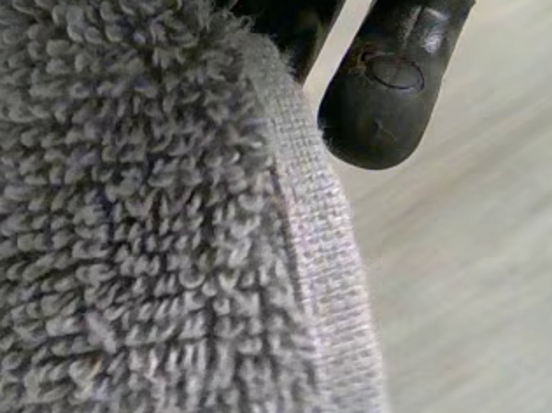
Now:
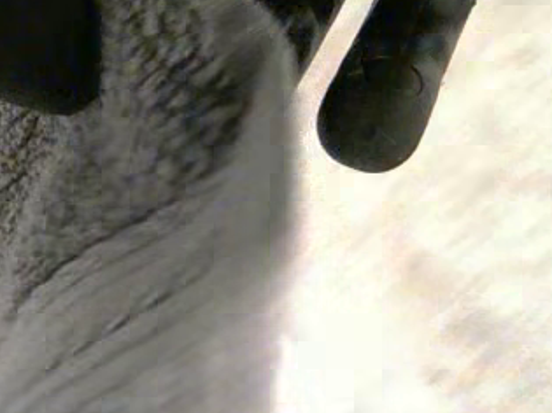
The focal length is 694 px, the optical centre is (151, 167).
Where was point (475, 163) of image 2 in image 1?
out of view
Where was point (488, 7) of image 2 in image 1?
out of view
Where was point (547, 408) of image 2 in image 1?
out of view
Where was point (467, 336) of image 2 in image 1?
out of view
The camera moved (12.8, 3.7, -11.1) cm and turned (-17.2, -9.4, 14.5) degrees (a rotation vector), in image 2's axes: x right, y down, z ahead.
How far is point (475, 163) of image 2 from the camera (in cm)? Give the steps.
In image 1: out of view, so can't triangulate
Estimated depth: about 59.5 cm
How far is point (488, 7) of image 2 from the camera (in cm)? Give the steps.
In image 1: out of view, so can't triangulate
Estimated depth: about 58.4 cm
